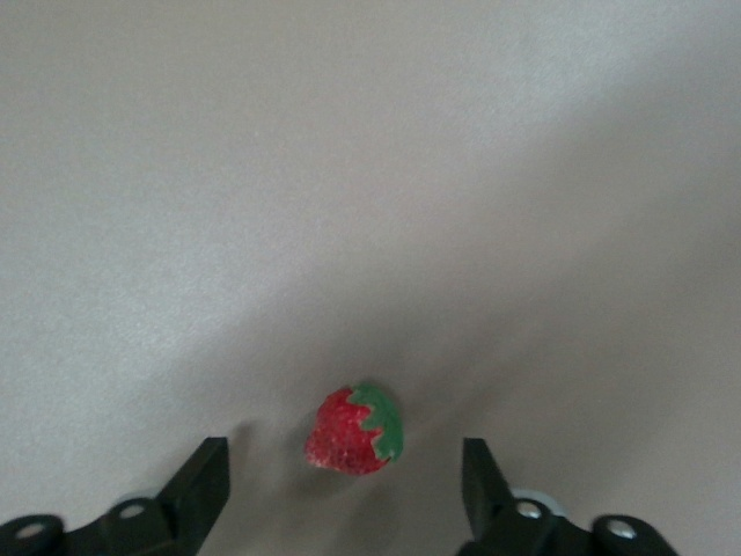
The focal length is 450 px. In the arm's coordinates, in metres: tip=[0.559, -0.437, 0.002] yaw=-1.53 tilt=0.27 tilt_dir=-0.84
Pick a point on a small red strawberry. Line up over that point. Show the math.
Small red strawberry: pixel (356, 437)
Going straight down, the gripper lands at: (345, 452)
Gap right in the picture ≈ 0.001 m
Gap up in the picture ≈ 0.008 m
Picture right, in the arm's axes = (cos(yaw), sin(yaw)) = (cos(-1.53), sin(-1.53)) = (0.041, -0.999)
Picture up, in the arm's axes = (-sin(yaw), cos(yaw)) = (0.999, 0.041)
Move = gap right × picture right + gap up × picture up = 0.001 × (0.041, -0.999) + 0.008 × (0.999, 0.041) = (0.008, -0.001) m
Target = tip + move = (0.559, -0.437) + (0.008, -0.001) = (0.567, -0.438) m
Distance to move = √(0.008² + (-0.001)²) = 0.008 m
Lined up before the move (within 0.02 m)? 0.008 < 0.02, so yes
